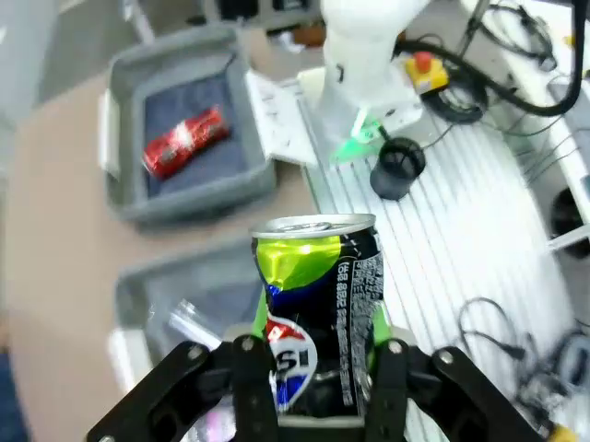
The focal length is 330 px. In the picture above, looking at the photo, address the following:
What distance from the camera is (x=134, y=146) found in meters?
0.500

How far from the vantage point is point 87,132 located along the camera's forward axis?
519mm

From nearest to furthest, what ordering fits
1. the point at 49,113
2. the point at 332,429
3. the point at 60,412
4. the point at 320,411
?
the point at 332,429 → the point at 320,411 → the point at 60,412 → the point at 49,113

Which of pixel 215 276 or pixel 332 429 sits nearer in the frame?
pixel 332 429

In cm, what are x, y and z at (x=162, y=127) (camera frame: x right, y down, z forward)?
(-23.7, -18.9, 51.3)

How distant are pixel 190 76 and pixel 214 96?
0.255ft

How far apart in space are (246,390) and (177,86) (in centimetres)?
60.1

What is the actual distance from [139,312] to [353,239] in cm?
41.7

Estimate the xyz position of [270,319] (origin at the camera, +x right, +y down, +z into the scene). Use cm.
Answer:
(-1.1, 2.9, 11.8)

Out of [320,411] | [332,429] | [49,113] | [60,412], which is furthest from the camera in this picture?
[49,113]

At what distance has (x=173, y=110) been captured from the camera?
1.720 ft

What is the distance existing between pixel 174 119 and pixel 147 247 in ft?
0.758

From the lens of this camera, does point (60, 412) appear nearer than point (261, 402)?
No

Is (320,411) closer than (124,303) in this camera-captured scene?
Yes

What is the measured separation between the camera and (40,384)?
1.227ft

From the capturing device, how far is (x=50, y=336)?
0.400 metres

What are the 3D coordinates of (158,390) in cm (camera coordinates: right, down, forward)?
(-4.3, 4.6, 8.7)

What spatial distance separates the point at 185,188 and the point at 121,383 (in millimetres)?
292

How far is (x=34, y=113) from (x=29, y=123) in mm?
31

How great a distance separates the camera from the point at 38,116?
1.843 feet

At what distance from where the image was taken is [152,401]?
0.082m

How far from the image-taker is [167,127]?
513 mm

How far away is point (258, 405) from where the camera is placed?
0.084 m
